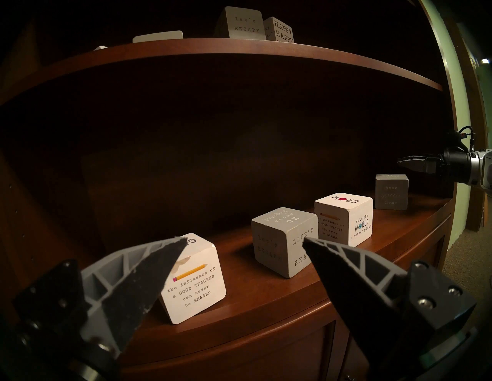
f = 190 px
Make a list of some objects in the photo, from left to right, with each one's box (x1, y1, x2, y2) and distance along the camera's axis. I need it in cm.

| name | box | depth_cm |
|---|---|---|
| white cube block | [160, 233, 226, 324] | 20.9 |
| white cube block | [214, 6, 266, 40] | 29.5 |
| white cube block | [251, 208, 318, 278] | 25.4 |
| white cube block | [263, 17, 294, 43] | 33.3 |
| white cube block | [314, 193, 373, 247] | 29.1 |
| gray cube block | [375, 174, 408, 210] | 40.6 |

